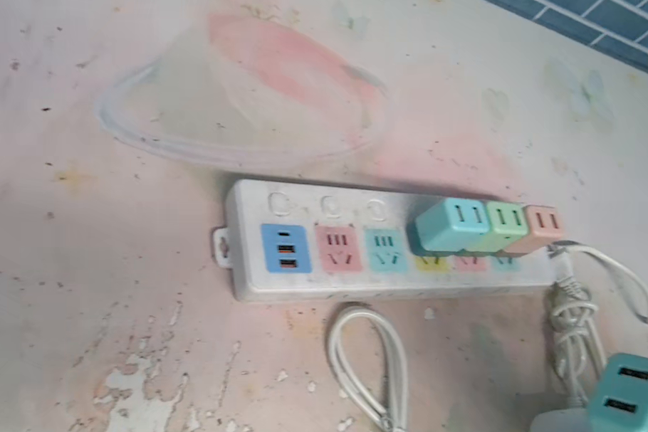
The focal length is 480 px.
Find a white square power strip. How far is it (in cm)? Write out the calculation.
Position in the image: (309, 243)
Opposite edges: (383, 191), (383, 298)
Size in the image = 298 - 191 = 107 px
Actual size ≈ 8.2 cm
Depth = focal length * actual size / size in the image = 480 * 8.2 / 107 = 36.8 cm
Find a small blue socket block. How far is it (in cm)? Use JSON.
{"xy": [631, 408], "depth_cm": 22.6}
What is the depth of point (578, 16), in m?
0.68
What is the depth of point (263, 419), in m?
0.32
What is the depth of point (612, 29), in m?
0.70
